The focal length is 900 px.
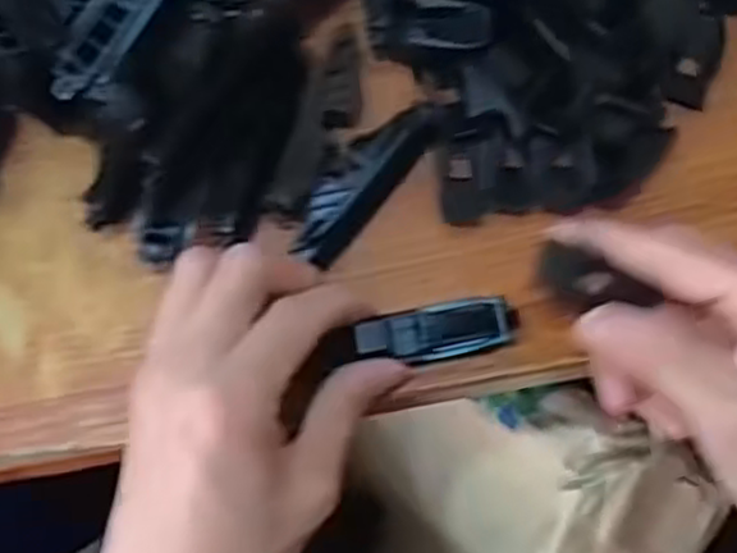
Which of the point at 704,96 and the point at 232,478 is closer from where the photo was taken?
the point at 232,478

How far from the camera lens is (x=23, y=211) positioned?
333 millimetres

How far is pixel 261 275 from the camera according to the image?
288 millimetres

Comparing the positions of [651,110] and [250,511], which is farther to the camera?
[651,110]

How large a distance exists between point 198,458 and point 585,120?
0.183 meters

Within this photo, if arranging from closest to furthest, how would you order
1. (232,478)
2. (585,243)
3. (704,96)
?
(232,478)
(585,243)
(704,96)

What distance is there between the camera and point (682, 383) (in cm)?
26.8

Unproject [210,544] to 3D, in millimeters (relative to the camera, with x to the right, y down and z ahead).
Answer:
(-45, 76, 254)

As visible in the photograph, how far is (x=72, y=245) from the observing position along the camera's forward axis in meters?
0.329

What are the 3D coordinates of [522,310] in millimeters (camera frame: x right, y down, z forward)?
(54, 12, 317)

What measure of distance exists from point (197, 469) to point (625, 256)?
0.146 meters

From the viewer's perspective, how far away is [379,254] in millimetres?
333

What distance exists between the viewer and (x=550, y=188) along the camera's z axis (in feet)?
1.096

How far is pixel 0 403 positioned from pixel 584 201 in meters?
0.221

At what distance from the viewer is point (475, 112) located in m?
0.327

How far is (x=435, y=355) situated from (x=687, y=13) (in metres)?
0.167

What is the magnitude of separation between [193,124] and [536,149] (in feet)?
0.410

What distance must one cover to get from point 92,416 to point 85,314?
0.037 metres

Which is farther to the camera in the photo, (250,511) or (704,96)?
(704,96)

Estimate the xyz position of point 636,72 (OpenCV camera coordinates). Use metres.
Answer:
(0.099, -0.076, 0.334)

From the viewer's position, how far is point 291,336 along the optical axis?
272mm

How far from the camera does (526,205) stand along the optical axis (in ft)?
1.103

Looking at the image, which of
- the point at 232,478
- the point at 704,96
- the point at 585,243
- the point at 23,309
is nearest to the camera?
the point at 232,478
